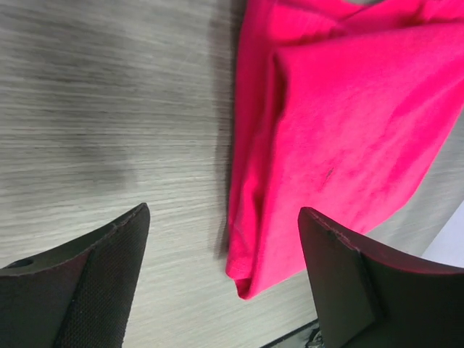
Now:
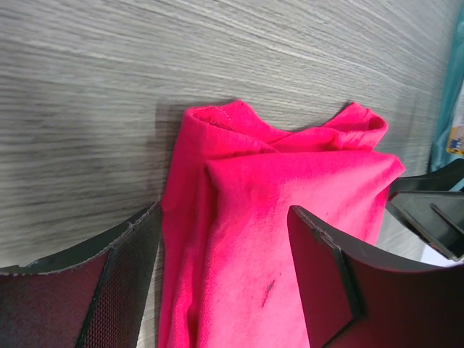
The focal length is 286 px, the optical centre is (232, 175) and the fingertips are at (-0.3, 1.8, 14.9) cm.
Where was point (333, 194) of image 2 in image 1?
[410, 80]
